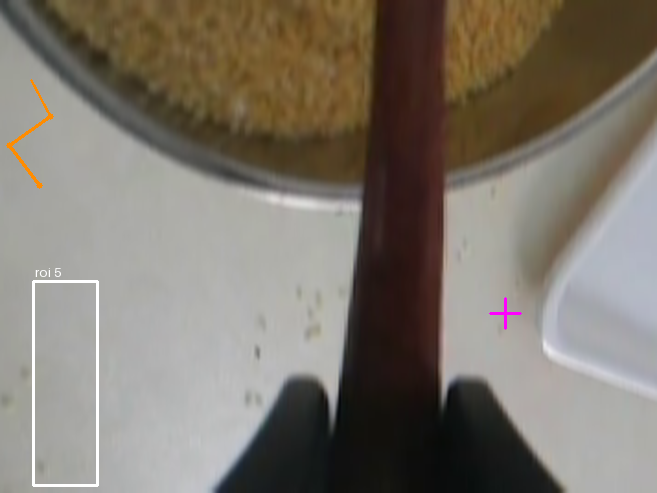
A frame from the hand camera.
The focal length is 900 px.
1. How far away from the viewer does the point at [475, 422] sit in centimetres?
Depth: 10.2 cm.
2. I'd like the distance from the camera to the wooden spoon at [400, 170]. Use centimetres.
About 10.4 cm.
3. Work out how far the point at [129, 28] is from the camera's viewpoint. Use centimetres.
About 10.9 cm from the camera.
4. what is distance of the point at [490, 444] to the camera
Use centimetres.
It's roughly 9.7 cm from the lens.
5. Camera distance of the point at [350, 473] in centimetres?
The camera is 10.6 cm from the point at [350, 473].
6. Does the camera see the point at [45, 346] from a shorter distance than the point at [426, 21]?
No.
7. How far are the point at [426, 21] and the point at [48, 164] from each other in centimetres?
It comes to 9.4 cm.
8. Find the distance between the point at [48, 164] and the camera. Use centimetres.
It's about 17.3 cm away.
